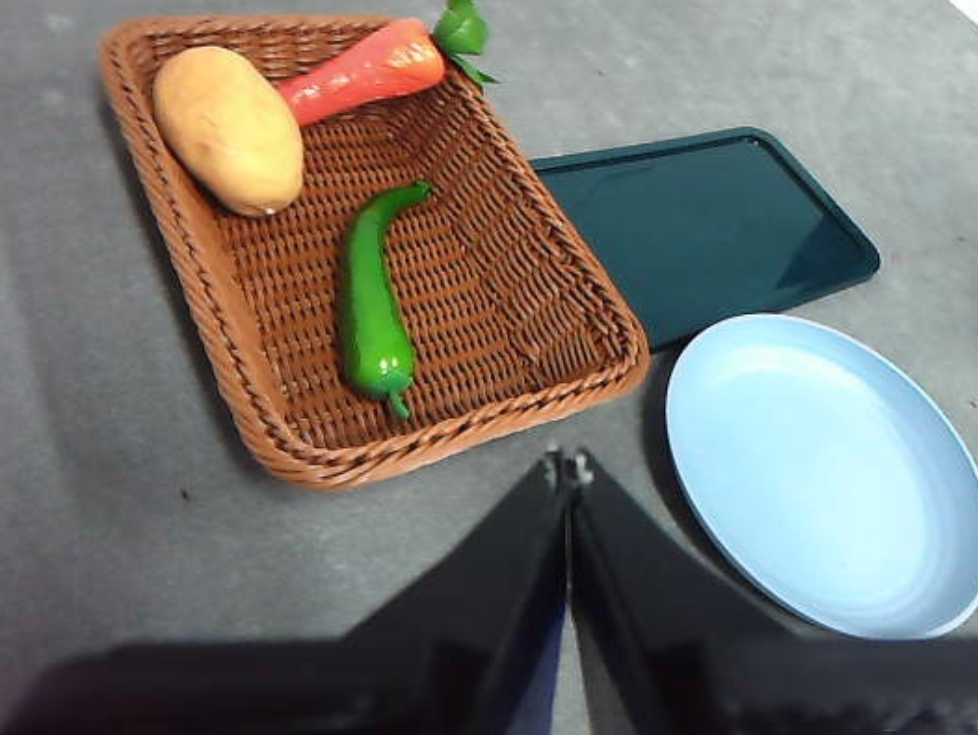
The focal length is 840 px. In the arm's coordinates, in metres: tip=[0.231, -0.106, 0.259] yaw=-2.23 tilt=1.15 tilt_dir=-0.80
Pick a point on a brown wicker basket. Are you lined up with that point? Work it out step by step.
Brown wicker basket: at (244, 363)
Where the gripper would land if lowered vertically: below the picture
Error right in the picture ≈ -0.082 m
Error up in the picture ≈ 0.148 m
Picture right, in the arm's axes = (cos(yaw), sin(yaw)) = (cos(-2.23), sin(-2.23)) = (-0.612, -0.790)
Picture up, in the arm's axes = (-sin(yaw), cos(yaw)) = (0.790, -0.612)
Move = error right × picture right + error up × picture up = -0.082 × (-0.612, -0.790) + 0.148 × (0.790, -0.612) = (0.167, -0.026) m
Goal = tip + move = (0.231, -0.106) + (0.167, -0.026) = (0.398, -0.132) m
Length of the move = √(0.167² + (-0.026)²) = 0.169 m
Lined up (within 0.02 m)? 0.169 ≥ 0.02, so no
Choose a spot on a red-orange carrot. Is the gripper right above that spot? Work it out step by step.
Red-orange carrot: at (363, 67)
Where the gripper would land if lowered vertically: below the picture
Error right in the picture ≈ -0.071 m
Error up in the picture ≈ 0.364 m
Picture right, in the arm's axes = (cos(yaw), sin(yaw)) = (cos(-2.23), sin(-2.23)) = (-0.612, -0.790)
Picture up, in the arm's axes = (-sin(yaw), cos(yaw)) = (0.790, -0.612)
Move = error right × picture right + error up × picture up = -0.071 × (-0.612, -0.790) + 0.364 × (0.790, -0.612) = (0.331, -0.167) m
Goal = tip + move = (0.231, -0.106) + (0.331, -0.167) = (0.562, -0.273) m
Length of the move = √(0.331² + (-0.167)²) = 0.371 m
Lined up (within 0.02 m)? 0.371 ≥ 0.02, so no
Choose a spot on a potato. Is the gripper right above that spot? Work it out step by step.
Potato: at (229, 129)
Where the gripper would land if lowered vertically: below the picture
Error right in the picture ≈ -0.121 m
Error up in the picture ≈ 0.274 m
Picture right, in the arm's axes = (cos(yaw), sin(yaw)) = (cos(-2.23), sin(-2.23)) = (-0.612, -0.790)
Picture up, in the arm's axes = (-sin(yaw), cos(yaw)) = (0.790, -0.612)
Move = error right × picture right + error up × picture up = -0.121 × (-0.612, -0.790) + 0.274 × (0.790, -0.612) = (0.291, -0.072) m
Goal = tip + move = (0.231, -0.106) + (0.291, -0.072) = (0.522, -0.178) m
Length of the move = √(0.291² + (-0.072)²) = 0.300 m
Lined up (within 0.02 m)? 0.300 ≥ 0.02, so no
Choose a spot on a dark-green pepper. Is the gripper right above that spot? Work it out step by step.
Dark-green pepper: at (372, 304)
Where the gripper would land if lowered vertically: below the picture
Error right in the picture ≈ -0.039 m
Error up in the picture ≈ 0.212 m
Picture right, in the arm's axes = (cos(yaw), sin(yaw)) = (cos(-2.23), sin(-2.23)) = (-0.612, -0.790)
Picture up, in the arm's axes = (-sin(yaw), cos(yaw)) = (0.790, -0.612)
Move = error right × picture right + error up × picture up = -0.039 × (-0.612, -0.790) + 0.212 × (0.790, -0.612) = (0.191, -0.099) m
Goal = tip + move = (0.231, -0.106) + (0.191, -0.099) = (0.422, -0.205) m
Length of the move = √(0.191² + (-0.099)²) = 0.215 m
Lined up (within 0.02 m)? 0.215 ≥ 0.02, so no
